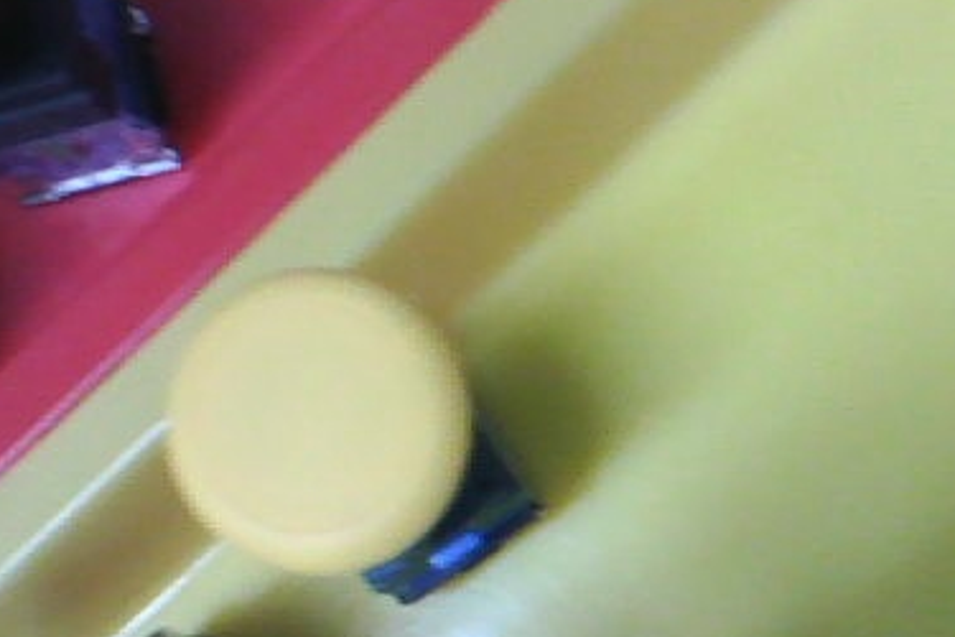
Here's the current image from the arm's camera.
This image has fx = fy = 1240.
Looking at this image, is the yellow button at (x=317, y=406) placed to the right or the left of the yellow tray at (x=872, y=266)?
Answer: left
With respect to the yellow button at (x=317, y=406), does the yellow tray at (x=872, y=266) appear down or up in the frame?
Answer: up
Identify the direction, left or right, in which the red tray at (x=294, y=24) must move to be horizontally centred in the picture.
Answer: right
